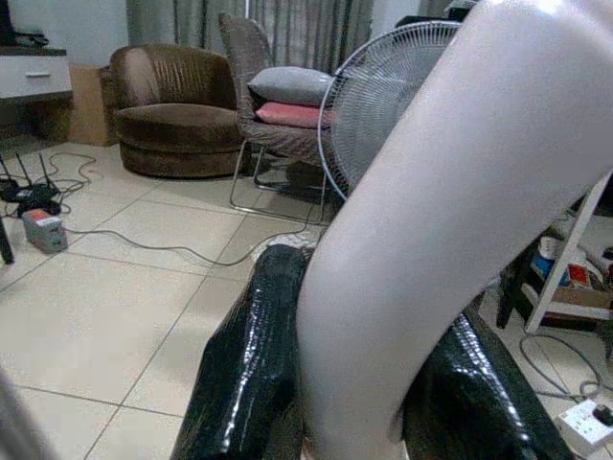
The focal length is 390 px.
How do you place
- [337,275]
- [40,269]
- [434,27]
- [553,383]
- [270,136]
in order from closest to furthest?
[337,275] < [434,27] < [553,383] < [40,269] < [270,136]

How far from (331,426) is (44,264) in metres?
1.38

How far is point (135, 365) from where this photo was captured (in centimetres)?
88.2

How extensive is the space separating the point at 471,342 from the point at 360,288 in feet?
0.07

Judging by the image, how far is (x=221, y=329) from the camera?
0.209 feet

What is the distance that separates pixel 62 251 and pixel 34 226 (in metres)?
0.12

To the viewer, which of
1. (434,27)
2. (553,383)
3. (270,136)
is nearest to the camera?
(434,27)

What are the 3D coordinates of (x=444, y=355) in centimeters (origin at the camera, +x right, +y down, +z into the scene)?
(2.2, 2.0, 6.1)

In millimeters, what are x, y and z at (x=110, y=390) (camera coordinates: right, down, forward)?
(-420, 352, 824)

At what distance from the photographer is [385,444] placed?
0.236ft

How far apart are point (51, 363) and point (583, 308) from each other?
1.37m

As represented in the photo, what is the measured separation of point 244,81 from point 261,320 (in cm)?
160.6

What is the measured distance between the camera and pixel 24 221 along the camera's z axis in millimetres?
1273

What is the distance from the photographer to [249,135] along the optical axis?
5.181 ft

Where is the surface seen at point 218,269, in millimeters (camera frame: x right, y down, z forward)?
(-284, 141, 1249)

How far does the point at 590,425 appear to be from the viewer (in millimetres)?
817

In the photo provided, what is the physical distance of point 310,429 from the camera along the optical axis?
0.232 ft

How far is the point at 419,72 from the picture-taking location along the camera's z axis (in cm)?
76.1

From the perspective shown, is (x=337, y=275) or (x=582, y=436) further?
(x=582, y=436)

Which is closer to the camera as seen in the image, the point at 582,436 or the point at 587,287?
the point at 582,436

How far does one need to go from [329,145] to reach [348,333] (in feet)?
2.60

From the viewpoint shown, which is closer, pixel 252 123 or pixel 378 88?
pixel 378 88

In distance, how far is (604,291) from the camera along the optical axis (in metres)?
1.10
